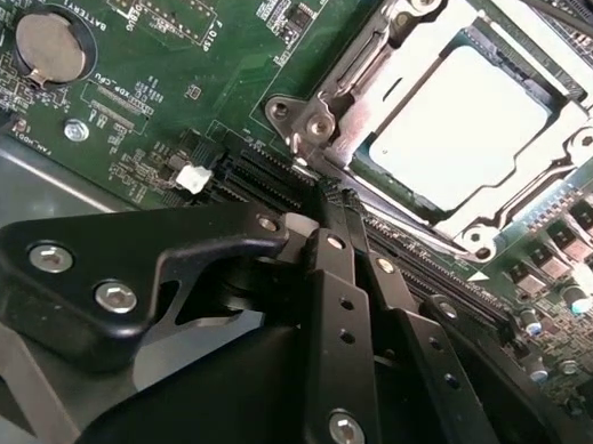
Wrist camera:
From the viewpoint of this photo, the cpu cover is 12.6 centimeters away.
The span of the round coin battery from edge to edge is 2.5 centimeters.
